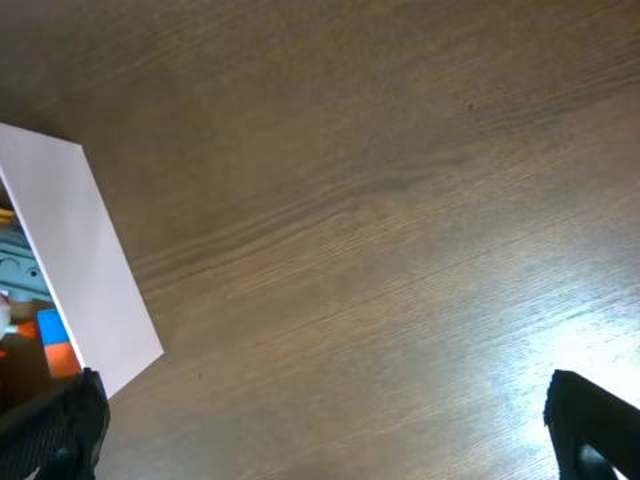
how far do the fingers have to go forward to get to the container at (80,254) 193 millimetres
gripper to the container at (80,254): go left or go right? left
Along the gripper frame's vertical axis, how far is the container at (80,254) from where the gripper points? 62 millimetres down
